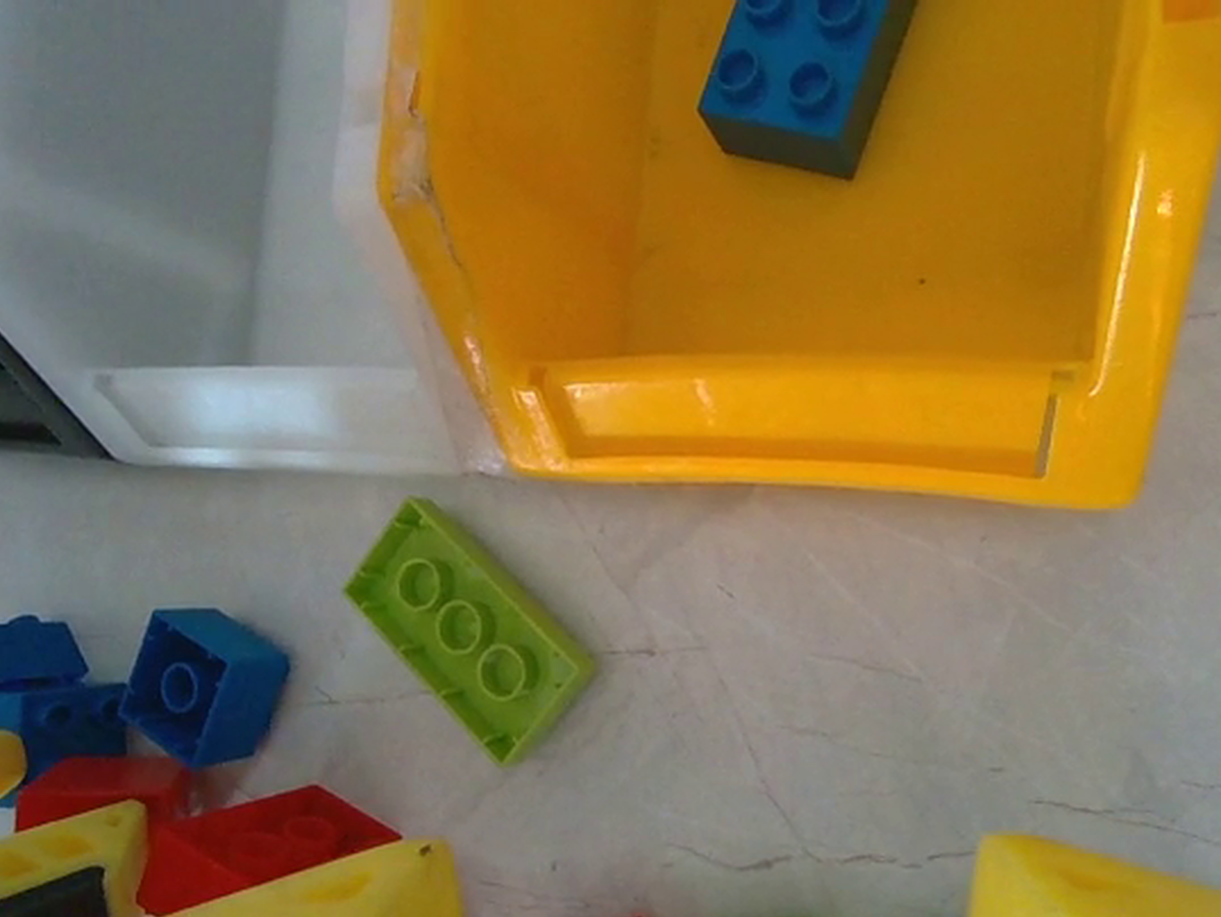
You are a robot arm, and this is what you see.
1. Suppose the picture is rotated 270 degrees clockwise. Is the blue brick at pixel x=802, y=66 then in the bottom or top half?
top
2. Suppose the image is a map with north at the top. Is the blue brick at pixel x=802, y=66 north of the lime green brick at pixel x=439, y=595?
yes
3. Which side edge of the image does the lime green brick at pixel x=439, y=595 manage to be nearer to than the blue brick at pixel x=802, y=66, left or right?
left
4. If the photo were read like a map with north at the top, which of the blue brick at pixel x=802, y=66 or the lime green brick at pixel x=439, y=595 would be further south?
the lime green brick
